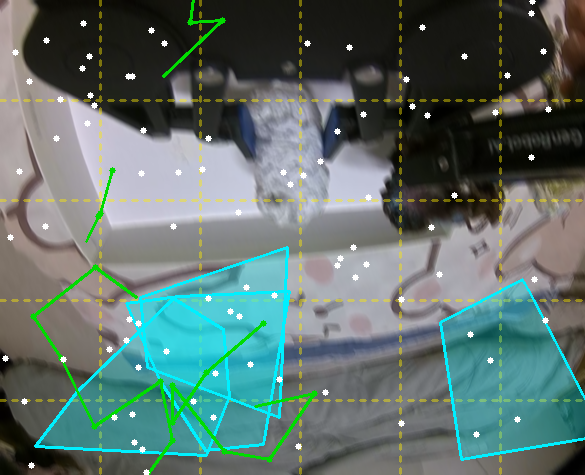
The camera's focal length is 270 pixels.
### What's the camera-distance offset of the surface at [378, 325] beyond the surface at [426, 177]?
It's 0.246 m deeper.

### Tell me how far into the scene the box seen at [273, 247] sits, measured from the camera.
Looks like 0.206 m.

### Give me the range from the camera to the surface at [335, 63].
Close to 0.051 m.

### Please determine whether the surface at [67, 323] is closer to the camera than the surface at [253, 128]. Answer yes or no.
No

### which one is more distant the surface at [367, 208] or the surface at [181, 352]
My answer is the surface at [181, 352].

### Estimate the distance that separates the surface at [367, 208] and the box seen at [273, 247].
Somewhere around 0.089 m.

